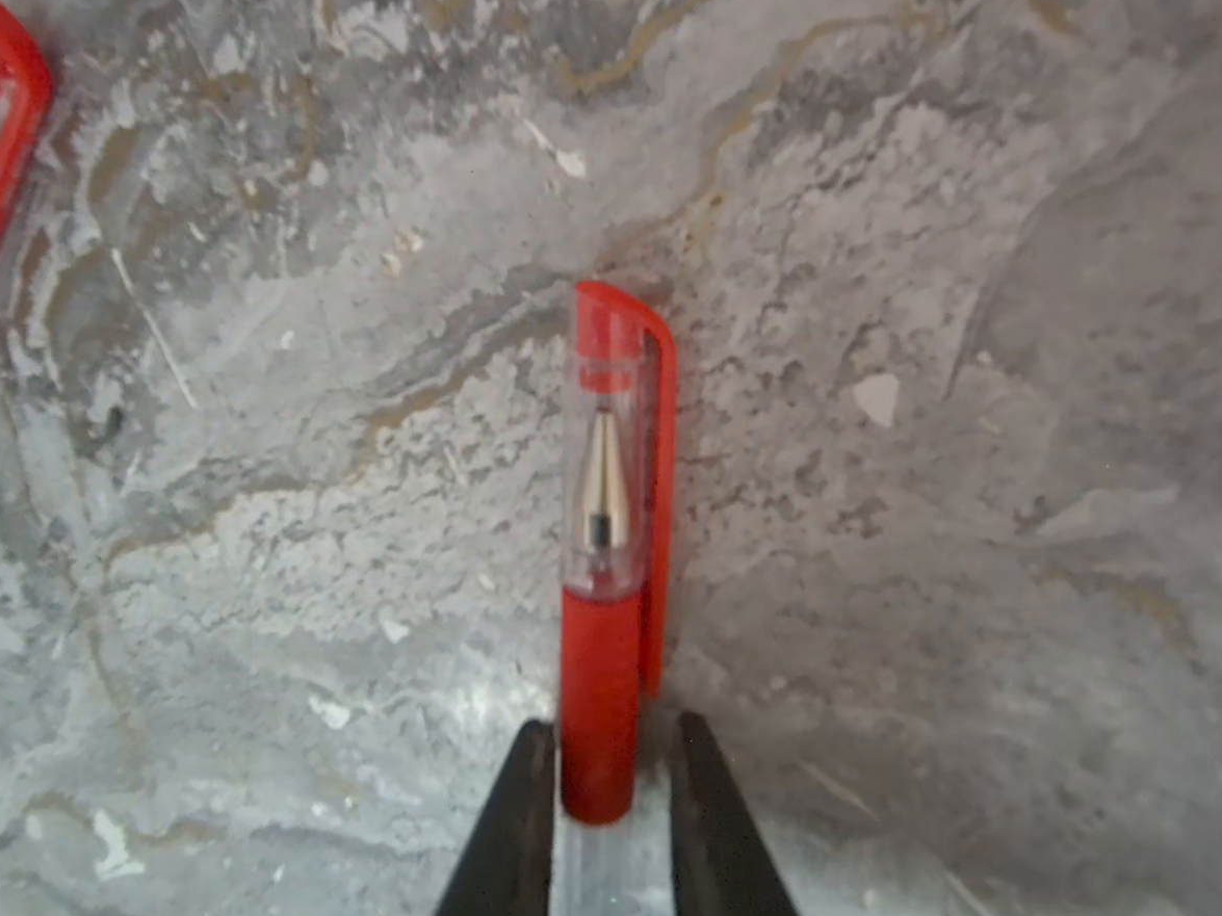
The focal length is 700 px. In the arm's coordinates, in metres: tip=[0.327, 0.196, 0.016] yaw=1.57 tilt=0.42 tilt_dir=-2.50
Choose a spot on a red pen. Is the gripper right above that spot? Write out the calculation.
Red pen: at (598, 695)
Where the gripper would land: (623, 759)
Gap right in the picture ≈ -0.002 m
Gap up in the picture ≈ 0.011 m
Picture right, in the arm's axes = (cos(yaw), sin(yaw)) = (cos(1.57), sin(1.57)) = (0.001, 1.000)
Picture up, in the arm's axes = (-sin(yaw), cos(yaw)) = (-1.000, 0.001)
Move = gap right × picture right + gap up × picture up = -0.002 × (0.001, 1.000) + 0.011 × (-1.000, 0.001) = (-0.011, -0.002) m
Goal = tip + move = (0.327, 0.196) + (-0.011, -0.002) = (0.316, 0.194) m
Length of the move = √((-0.011)² + (-0.002)²) = 0.011 m
Lined up (within 0.02 m)? 0.011 < 0.02, so yes
